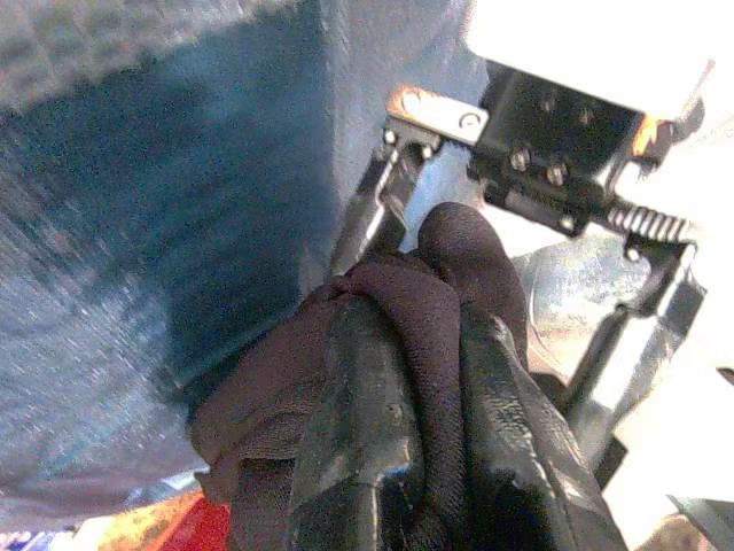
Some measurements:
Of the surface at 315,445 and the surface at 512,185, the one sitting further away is the surface at 512,185.
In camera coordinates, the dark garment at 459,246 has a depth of 11.9 centimeters.
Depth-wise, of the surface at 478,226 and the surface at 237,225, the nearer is the surface at 478,226.
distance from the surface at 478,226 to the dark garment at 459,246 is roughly 1.0 centimeters
